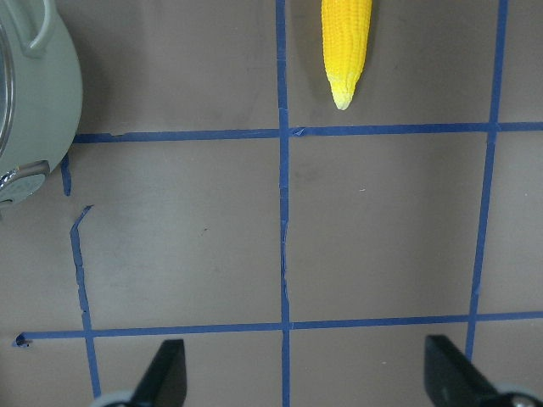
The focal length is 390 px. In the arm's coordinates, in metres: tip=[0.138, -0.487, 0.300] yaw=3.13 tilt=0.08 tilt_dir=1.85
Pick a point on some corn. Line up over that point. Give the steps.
Corn: at (345, 17)
Where the gripper would land: (278, 209)
Error right in the picture ≈ 0.064 m
Error up in the picture ≈ 0.194 m
Picture right, in the arm's axes = (cos(yaw), sin(yaw)) = (cos(3.13), sin(3.13)) = (-1.000, 0.012)
Picture up, in the arm's axes = (-sin(yaw), cos(yaw)) = (-0.012, -1.000)
Move = error right × picture right + error up × picture up = 0.064 × (-1.000, 0.012) + 0.194 × (-0.012, -1.000) = (-0.066, -0.193) m
Target = tip + move = (0.138, -0.487) + (-0.066, -0.193) = (0.072, -0.680) m
Length of the move = √((-0.066)² + (-0.193)²) = 0.204 m
Lined up before moving (within 0.02 m)? 0.204 ≥ 0.02, so no
